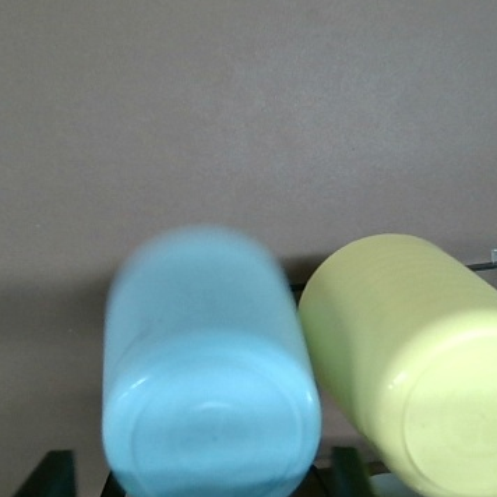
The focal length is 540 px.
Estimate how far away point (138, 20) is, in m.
0.281
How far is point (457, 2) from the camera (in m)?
0.292
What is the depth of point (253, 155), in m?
0.293
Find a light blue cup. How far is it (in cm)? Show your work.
Pixel: (211, 420)
Edge pixels: (105, 376), (312, 376)
Size in the image = 312 - 105 = 207 px
Physical size ~ 5.7 cm
Depth = focal length * physical size / size in the image = 540 * 5.7 / 207 = 14.9 cm
